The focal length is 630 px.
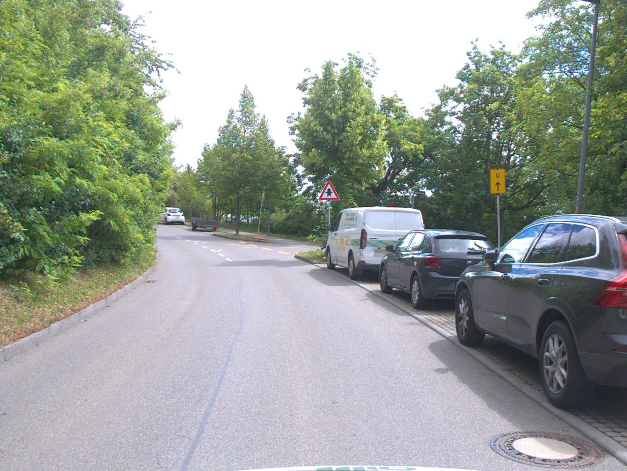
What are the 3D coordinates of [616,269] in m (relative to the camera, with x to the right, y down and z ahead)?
(2.43, 0.26, 5.00)

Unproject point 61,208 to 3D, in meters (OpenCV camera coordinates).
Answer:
(-4.50, -0.46, 11.48)

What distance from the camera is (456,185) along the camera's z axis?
44.7 m

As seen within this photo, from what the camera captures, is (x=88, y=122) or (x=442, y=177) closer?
(x=88, y=122)

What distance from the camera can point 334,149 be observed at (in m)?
25.9

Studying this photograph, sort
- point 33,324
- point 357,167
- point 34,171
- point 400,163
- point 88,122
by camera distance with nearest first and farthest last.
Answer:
point 33,324
point 34,171
point 88,122
point 357,167
point 400,163

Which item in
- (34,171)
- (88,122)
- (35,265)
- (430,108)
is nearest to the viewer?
(34,171)

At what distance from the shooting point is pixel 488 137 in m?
43.7

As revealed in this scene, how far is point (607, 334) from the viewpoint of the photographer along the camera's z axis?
16.2ft

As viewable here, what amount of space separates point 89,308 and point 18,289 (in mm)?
1401

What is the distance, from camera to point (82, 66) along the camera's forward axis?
496 inches

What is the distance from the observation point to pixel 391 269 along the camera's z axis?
1420cm

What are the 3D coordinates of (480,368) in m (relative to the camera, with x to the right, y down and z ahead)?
(1.87, 1.42, 7.05)

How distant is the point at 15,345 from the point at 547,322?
6052mm

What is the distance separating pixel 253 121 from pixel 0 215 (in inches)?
1371

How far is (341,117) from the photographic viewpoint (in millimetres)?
24767

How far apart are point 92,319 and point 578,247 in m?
8.01

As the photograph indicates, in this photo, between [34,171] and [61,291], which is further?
[61,291]

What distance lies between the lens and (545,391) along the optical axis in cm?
596

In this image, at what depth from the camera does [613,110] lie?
14721 mm

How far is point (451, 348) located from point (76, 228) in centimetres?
639

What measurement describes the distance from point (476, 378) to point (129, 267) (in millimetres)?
11948

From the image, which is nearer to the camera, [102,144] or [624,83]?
[102,144]
